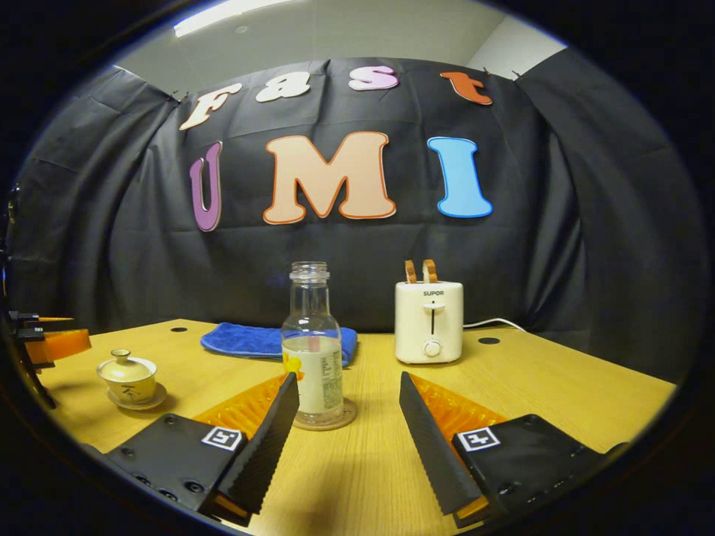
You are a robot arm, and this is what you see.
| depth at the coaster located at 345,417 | 22.0 cm |
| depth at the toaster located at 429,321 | 38.4 cm |
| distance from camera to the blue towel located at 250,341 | 45.1 cm |
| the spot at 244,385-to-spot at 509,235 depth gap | 29.1 cm |
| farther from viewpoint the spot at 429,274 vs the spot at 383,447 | the spot at 429,274 |
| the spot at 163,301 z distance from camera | 68.1 cm |
